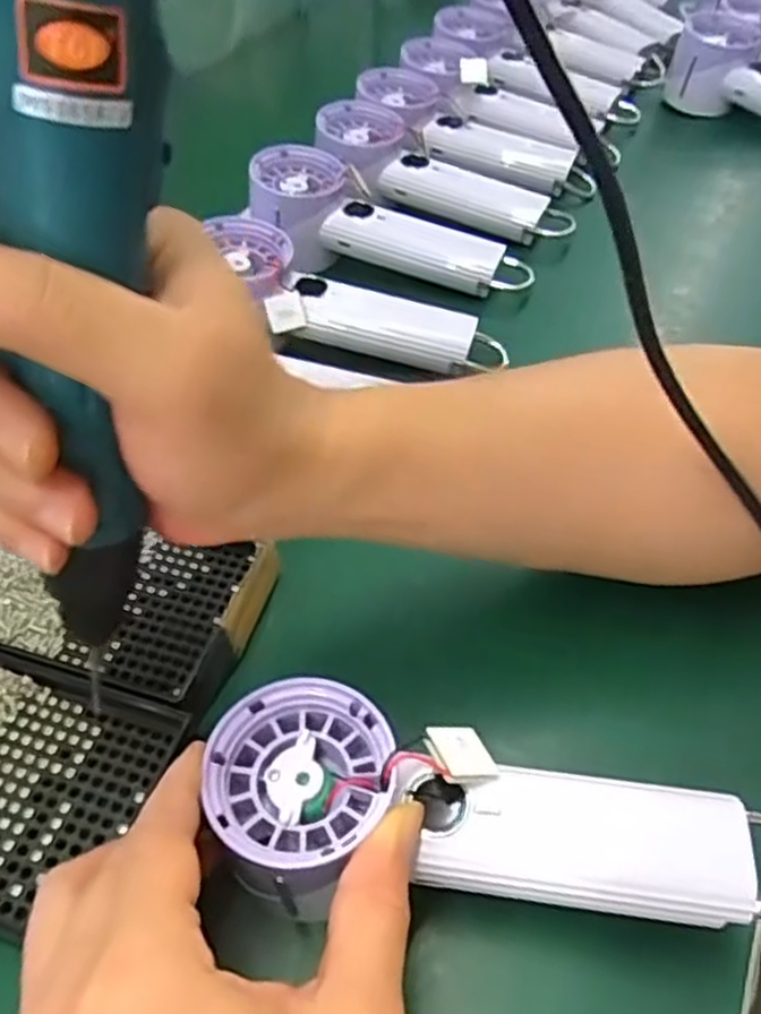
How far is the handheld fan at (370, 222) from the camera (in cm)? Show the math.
Endpoints: (258, 152), (524, 290)
Physical size ~ 20.2 cm
Size in pixels = sqrt((524 - 258)**2 + (290 - 152)**2) = 300 px
Focal length ~ 790 px
Distance = focal length * physical size / size in pixels = 790 * 20.2 / 300 = 53.2 cm
